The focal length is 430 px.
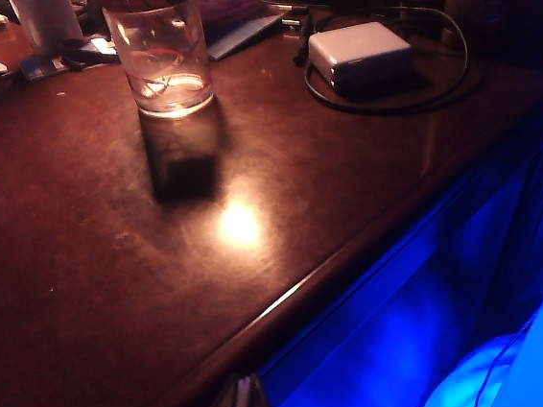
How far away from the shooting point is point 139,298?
0.237m

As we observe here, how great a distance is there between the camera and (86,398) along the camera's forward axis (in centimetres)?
19.4

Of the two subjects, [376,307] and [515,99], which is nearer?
[376,307]

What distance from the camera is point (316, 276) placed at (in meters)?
0.235

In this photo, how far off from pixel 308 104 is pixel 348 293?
210mm

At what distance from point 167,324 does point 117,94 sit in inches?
12.18

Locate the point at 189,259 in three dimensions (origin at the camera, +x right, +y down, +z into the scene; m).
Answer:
(-0.048, 0.033, 0.256)

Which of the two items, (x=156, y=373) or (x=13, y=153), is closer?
(x=156, y=373)

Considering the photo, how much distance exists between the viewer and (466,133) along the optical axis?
1.090 ft

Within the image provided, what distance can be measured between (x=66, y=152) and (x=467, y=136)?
0.323 meters

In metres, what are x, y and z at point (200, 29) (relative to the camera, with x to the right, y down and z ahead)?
(-0.062, -0.154, 0.392)

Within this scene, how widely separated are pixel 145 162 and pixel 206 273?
13.8cm

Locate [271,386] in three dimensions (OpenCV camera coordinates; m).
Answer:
(0.000, 0.091, 0.216)

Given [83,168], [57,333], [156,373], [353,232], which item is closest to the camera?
[156,373]

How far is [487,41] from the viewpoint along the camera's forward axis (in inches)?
17.34

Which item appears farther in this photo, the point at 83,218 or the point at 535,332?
the point at 535,332

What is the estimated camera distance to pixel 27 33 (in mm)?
556

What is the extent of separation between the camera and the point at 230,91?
43.5 centimetres

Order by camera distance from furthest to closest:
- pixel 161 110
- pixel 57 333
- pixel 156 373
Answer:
pixel 161 110 → pixel 57 333 → pixel 156 373

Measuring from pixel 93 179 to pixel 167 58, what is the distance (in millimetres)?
120

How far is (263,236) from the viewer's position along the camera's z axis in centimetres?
26.5

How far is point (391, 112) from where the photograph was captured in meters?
0.369

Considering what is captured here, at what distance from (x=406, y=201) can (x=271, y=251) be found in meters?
0.096
